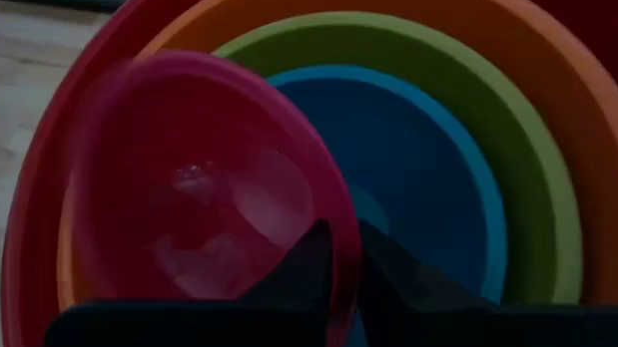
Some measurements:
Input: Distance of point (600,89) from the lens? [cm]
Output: 10.6 cm
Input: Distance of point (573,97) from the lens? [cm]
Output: 11.2 cm
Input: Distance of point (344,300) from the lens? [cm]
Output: 8.9 cm
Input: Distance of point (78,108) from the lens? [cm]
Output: 15.6 cm
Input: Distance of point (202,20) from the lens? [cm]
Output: 16.2 cm
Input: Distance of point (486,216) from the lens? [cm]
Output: 12.5 cm
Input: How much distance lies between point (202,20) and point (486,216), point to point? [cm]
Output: 15.9 cm
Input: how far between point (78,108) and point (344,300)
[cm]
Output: 15.3 cm
